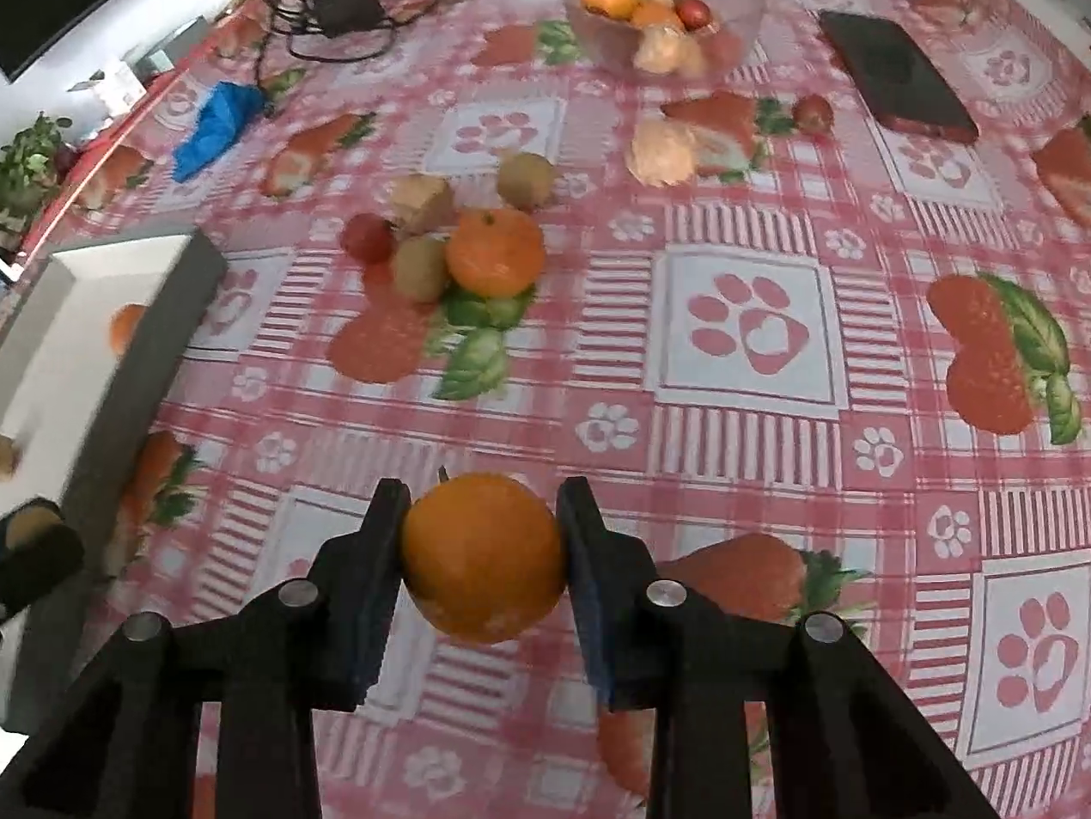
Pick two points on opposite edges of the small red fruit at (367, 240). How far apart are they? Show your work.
Actual size: about 2.4 cm
Opposite edges: (357, 263), (379, 216)
Size in pixels = sqrt((379 - 357)^2 + (263 - 216)^2) = 52 px
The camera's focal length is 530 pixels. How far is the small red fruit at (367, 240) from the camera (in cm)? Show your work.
Distance from the camera = focal length * actual size / size in pixels = 530 * 2.4 / 52 = 24.5 cm
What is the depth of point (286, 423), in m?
0.21
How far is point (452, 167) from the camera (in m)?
0.27
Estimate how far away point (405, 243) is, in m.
0.21
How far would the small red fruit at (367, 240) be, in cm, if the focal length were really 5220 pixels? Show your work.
Distance from the camera = focal length * actual size / size in pixels = 5220 * 2.4 / 52 = 240.9 cm
